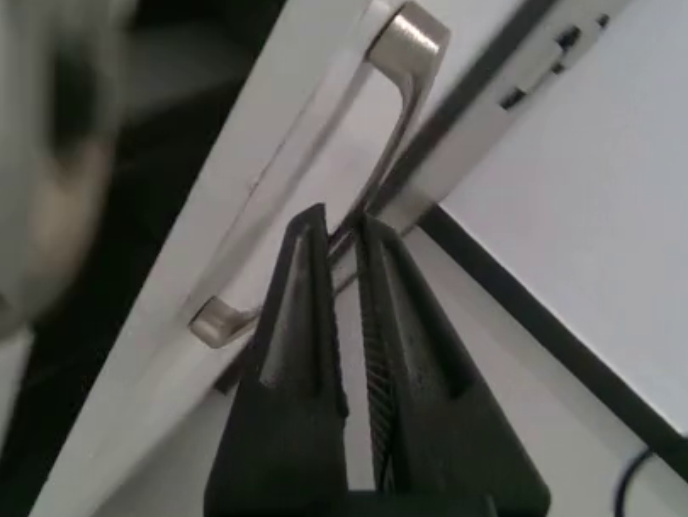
Is the surface at <554, 184> more in the foreground than the surface at <653, 4>? Answer yes or no.
no
What's the camera depth reading for the surface at <495, 278> (centimetres)? Just the number.
118.0
Tell me the distance from the camera to the surface at <496, 170>. Answer in centimetres. Just the number.
111.3
Checking: how far is the surface at <581, 130> from the surface at <496, 170> (centimetres)? Just the number.
16.6
How far away does the surface at <500, 170> sit from the point where this was shot (centimetres)? Just the number.
111.4
